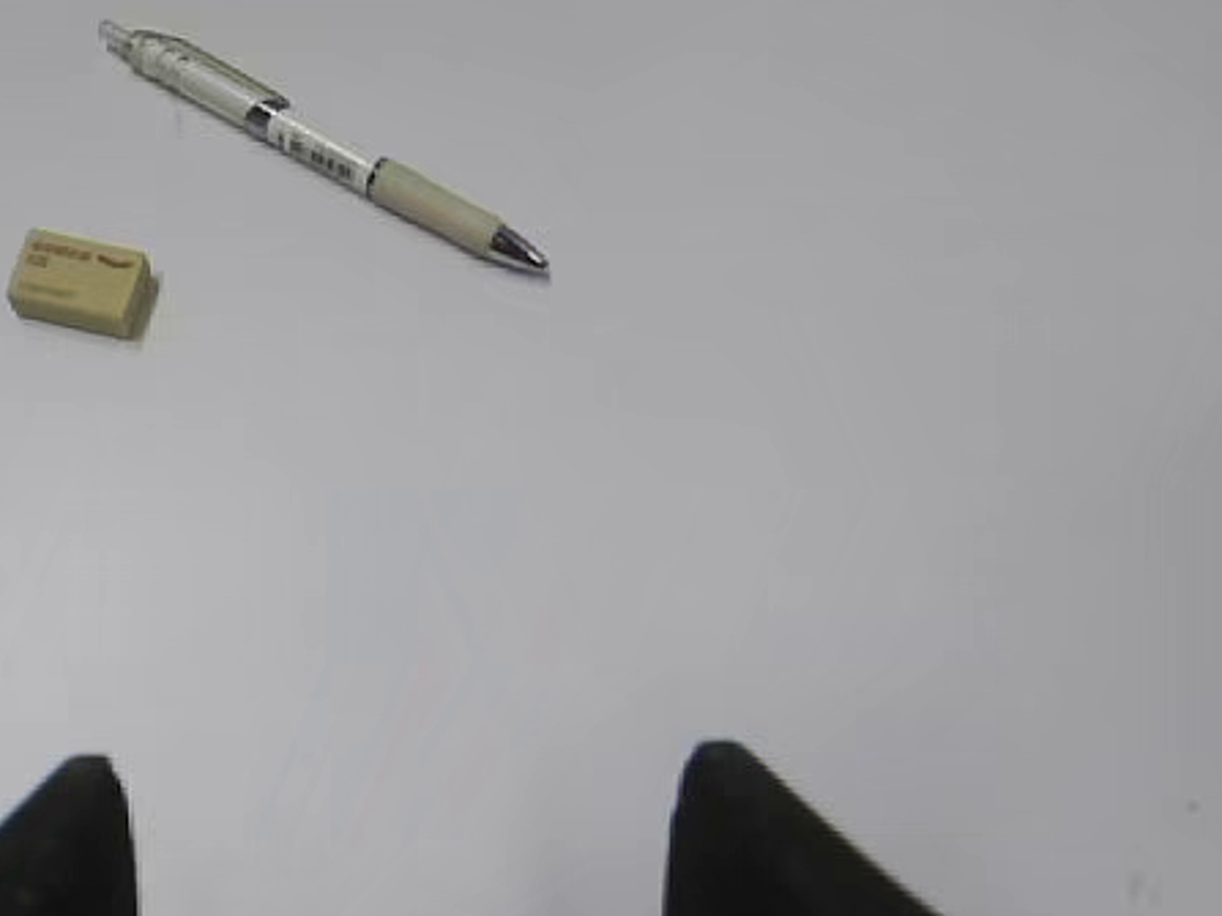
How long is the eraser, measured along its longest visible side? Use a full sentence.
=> The longest visible dimension of the eraser is 3.4 cm.
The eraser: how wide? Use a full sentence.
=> The eraser is approximately 2.3 cm in width.
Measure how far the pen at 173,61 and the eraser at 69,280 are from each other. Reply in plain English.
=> Straight-line distance, the pen at 173,61 to the eraser at 69,280: 7.7 cm.
